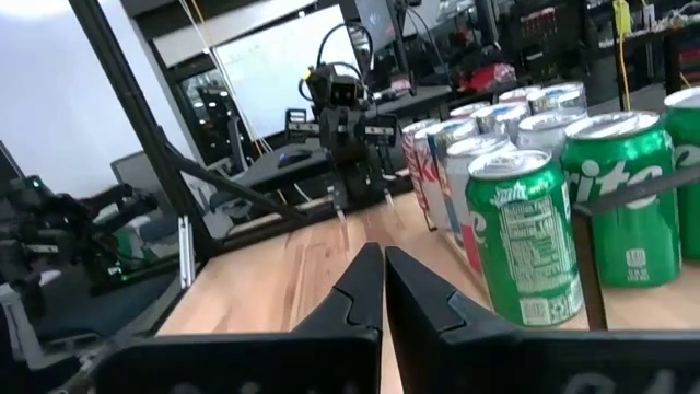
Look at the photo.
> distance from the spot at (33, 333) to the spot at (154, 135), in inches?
53.2 inches.
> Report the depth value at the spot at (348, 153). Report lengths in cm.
73.8 centimetres.
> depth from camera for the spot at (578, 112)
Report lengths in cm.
31.8 centimetres.
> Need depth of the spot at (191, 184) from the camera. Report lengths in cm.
79.1 centimetres.
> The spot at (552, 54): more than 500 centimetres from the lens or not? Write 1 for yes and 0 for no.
0
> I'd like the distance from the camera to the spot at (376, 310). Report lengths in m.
0.066 metres.
